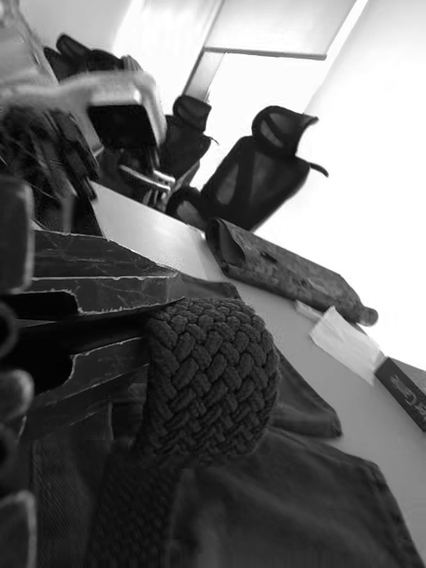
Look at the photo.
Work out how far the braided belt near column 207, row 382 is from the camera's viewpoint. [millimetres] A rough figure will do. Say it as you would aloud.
Seventy-four millimetres.
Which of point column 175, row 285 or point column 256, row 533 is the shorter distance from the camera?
Point column 175, row 285.
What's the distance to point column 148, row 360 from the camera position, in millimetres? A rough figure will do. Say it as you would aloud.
Seventy-five millimetres.
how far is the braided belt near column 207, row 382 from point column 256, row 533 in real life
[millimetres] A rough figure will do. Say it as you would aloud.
One hundred seventy-three millimetres.
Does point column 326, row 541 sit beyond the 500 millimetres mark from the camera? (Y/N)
N.
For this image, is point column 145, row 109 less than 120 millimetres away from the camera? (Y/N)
N.
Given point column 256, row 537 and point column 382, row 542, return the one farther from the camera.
Point column 382, row 542.
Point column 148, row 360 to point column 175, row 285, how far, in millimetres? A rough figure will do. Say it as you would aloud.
Twenty-one millimetres.
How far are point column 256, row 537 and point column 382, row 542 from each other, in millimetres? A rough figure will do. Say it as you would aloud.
One hundred eleven millimetres.
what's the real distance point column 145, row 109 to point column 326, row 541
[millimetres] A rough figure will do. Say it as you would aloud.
Two hundred ninety millimetres.
